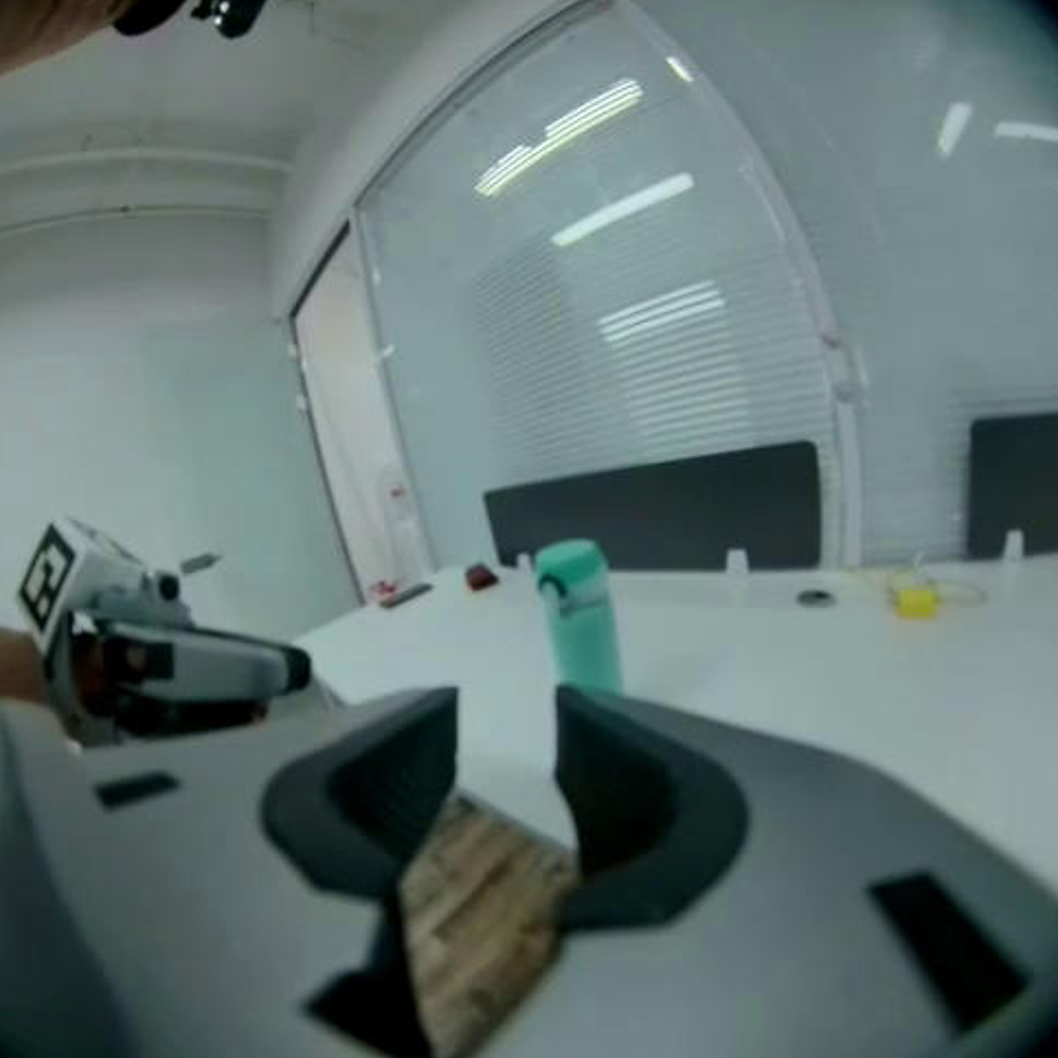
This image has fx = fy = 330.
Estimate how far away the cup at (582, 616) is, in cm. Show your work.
Real size ≈ 5.6 cm
Edges: (547, 621), (612, 613)
Size in the image = √((612 − 547)² + (621 − 613)²) = 65 px
Distance = focal length × real size / size in the image = 330 × 5.6 / 65 = 28.4 cm
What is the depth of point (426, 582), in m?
1.033
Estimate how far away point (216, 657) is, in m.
0.119
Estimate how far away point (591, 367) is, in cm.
68.8
